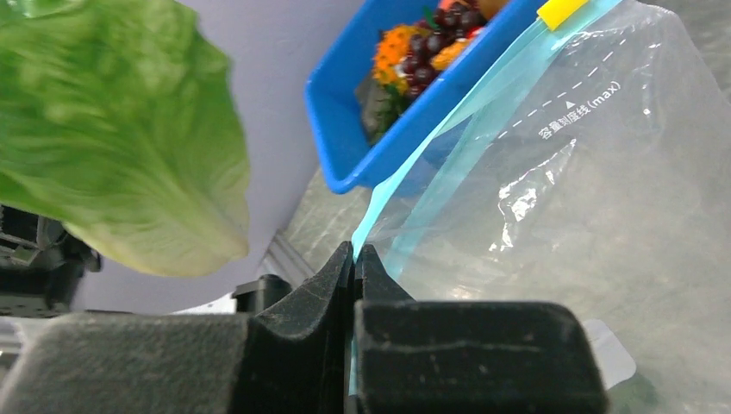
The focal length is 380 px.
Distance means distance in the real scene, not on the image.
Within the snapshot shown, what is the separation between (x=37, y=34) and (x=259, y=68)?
59.3 cm

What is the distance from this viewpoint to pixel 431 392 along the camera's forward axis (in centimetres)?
2.9

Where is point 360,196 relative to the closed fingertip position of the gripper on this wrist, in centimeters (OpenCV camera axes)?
(-1.4, -3.4, 49.4)

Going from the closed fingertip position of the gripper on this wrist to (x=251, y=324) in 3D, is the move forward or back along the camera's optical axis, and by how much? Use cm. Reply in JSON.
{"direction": "back", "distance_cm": 11.6}

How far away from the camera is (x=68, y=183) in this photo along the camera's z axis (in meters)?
0.153

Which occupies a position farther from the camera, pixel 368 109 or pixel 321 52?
pixel 321 52

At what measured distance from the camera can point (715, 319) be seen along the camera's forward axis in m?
0.271

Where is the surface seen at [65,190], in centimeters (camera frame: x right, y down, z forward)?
(-12.7, -0.6, 15.3)

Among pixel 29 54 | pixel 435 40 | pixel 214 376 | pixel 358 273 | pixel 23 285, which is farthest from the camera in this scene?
pixel 435 40

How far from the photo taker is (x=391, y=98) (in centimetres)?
56.5

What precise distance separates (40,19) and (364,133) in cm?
50.3

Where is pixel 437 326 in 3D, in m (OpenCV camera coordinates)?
(0.006, 0.011, 0.032)

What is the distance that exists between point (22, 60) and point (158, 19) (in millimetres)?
51

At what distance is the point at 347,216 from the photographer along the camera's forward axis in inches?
25.70

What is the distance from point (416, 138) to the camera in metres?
0.445

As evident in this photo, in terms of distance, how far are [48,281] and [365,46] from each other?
532 mm

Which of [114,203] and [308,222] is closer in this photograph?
[114,203]

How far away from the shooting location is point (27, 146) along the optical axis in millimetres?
142

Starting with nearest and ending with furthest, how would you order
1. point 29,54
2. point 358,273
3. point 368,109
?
point 358,273 → point 29,54 → point 368,109

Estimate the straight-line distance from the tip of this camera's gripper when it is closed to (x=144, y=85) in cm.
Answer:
11.5

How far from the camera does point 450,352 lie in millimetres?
31

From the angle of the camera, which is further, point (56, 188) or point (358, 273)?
point (56, 188)

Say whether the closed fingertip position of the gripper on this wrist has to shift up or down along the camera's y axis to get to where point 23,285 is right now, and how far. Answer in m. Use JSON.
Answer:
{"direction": "down", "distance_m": 0.051}

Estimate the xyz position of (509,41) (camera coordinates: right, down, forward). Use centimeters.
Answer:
(14.2, -16.9, 38.4)

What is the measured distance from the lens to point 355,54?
0.638m

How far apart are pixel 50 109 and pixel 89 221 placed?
48 millimetres

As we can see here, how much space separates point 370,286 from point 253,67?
2.273 feet
